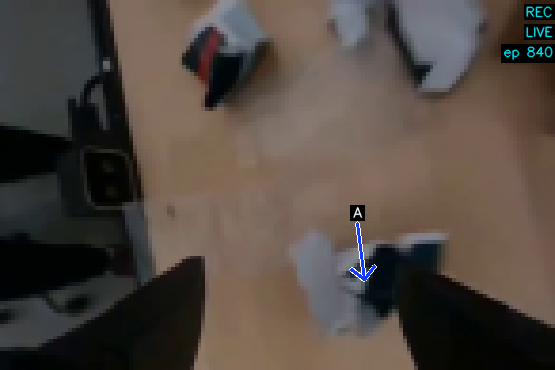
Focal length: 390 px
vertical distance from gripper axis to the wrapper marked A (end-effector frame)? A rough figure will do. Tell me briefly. Roughly 45mm down.
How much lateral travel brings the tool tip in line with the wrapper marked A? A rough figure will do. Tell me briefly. 42mm to the right, roughly.
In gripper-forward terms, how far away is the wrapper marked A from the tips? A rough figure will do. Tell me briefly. Close to 76mm.
